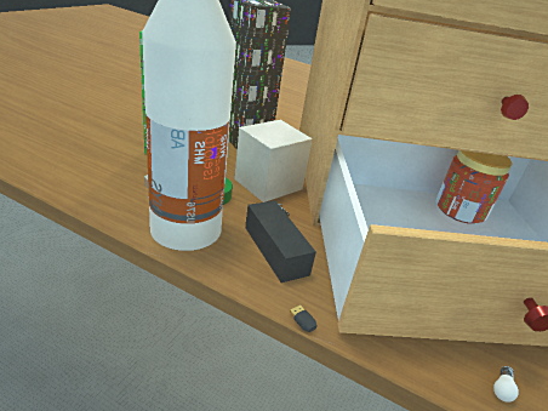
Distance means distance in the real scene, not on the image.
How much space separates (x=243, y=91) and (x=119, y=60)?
1.735 feet

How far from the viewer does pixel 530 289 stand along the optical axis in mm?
393

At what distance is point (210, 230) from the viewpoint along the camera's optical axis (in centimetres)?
50.8

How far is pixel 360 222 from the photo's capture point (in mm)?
405

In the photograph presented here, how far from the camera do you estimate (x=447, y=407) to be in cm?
37.5

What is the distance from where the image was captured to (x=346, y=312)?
406mm

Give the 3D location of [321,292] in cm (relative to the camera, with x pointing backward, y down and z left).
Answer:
(-47.7, 9.9, -5.5)

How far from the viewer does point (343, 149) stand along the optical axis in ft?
2.129

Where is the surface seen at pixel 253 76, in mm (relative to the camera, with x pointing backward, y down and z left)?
(-677, -204, 31)

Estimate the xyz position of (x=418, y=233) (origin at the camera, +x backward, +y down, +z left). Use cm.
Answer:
(-35.9, 2.4, -12.5)

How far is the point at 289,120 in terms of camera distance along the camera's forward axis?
0.890 meters

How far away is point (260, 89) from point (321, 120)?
15.0 cm

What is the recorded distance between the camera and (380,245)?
360 millimetres

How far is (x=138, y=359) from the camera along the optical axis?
1172 mm
